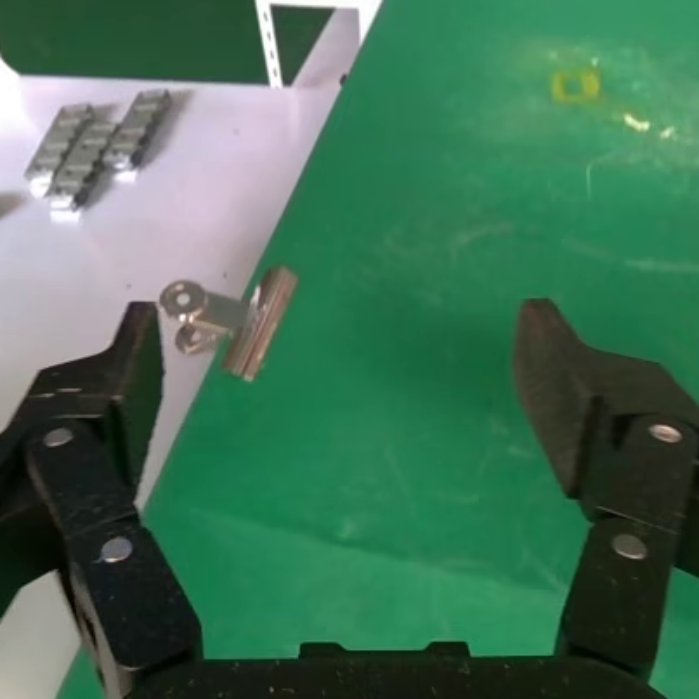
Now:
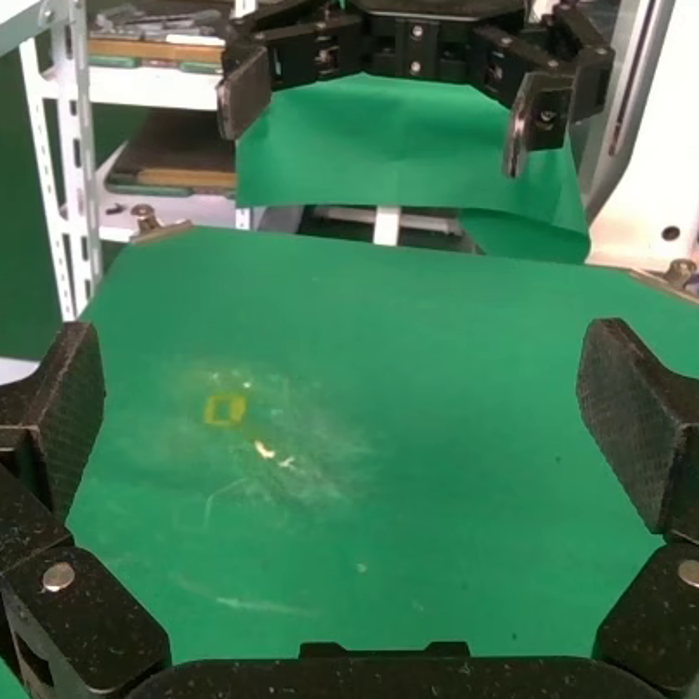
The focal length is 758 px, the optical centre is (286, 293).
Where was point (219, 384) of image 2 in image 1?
[561, 62]
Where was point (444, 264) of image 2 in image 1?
out of view
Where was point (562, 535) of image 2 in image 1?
out of view
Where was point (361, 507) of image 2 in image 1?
out of view
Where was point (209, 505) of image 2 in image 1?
[586, 176]
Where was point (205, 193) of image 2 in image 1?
out of view
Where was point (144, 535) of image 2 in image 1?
[521, 205]
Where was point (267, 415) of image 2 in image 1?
[629, 88]
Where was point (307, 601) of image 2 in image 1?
out of view
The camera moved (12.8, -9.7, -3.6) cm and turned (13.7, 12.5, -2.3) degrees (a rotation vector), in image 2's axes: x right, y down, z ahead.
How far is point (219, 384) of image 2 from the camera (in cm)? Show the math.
Match in image 1: (561, 62)
Lens distortion: small
Corrected for the turn = (561, 62) rotated by (-13.7, -12.5, 2.3) degrees = (382, 264)
Parallax in x = 382 - 219 = 163 px
Pixels from centre = 382 - 286 = 96 px
Depth = (focal length · move right - pixels from centre · move ahead) / parallax = (758 · 12.8 - 96 · (-3.6)) / 163 = (9702.4 - (-345.6)) / 163 = 10048 / 163 = 61.6 cm
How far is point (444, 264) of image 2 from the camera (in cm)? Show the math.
Match in image 1: out of view, so can't triangulate
Depth by eye ≈ 78.7 cm
